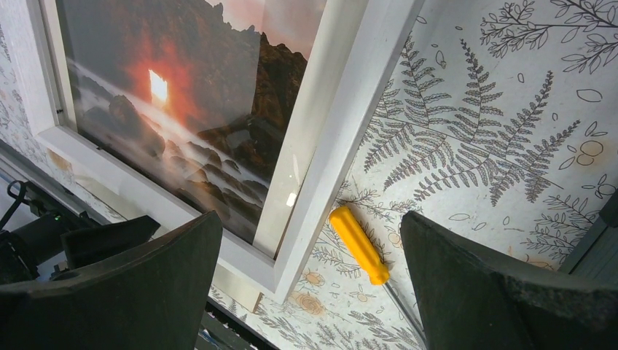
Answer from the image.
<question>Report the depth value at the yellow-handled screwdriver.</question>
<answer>0.229 meters</answer>
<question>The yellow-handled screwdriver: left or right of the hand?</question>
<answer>right</answer>
